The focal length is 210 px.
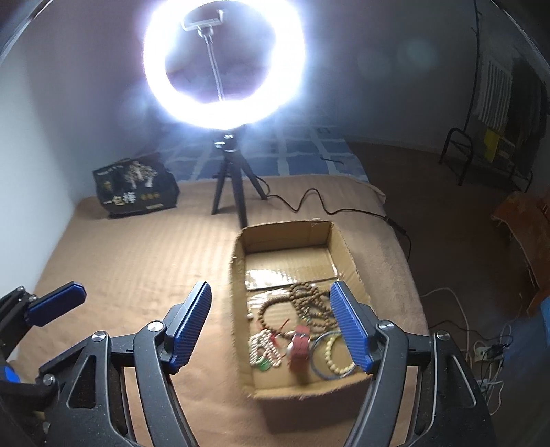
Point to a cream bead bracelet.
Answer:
(327, 354)

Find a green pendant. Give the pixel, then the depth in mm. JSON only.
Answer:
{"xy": [263, 364], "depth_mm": 238}

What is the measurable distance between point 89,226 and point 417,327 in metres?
0.828

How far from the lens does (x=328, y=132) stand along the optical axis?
845 millimetres

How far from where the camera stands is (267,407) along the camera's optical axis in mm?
201

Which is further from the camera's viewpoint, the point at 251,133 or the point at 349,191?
the point at 251,133

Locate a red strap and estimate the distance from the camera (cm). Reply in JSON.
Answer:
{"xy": [299, 346], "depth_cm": 20.9}

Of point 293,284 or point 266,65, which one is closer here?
point 266,65

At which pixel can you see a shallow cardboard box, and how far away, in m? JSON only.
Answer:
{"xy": [285, 228], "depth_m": 0.353}

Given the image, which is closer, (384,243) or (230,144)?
(230,144)

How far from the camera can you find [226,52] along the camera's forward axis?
0.713ft

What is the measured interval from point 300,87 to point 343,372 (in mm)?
1579

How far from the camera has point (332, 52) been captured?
1.020 m

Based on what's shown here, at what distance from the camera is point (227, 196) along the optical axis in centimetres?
51.1

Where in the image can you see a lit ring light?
[224,57]

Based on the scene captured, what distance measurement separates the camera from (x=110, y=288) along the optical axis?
32.8 centimetres

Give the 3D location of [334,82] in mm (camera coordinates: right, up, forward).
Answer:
(452, 1032, 1189)

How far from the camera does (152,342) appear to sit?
6.2cm

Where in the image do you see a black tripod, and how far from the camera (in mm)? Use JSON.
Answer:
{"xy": [237, 182], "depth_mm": 373}

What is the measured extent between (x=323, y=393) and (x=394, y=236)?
35.2 cm

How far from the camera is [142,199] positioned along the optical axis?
1.495 ft

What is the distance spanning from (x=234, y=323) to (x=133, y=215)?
0.438 m

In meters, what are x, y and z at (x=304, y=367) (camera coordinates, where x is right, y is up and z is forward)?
(0.044, -0.185, 0.234)
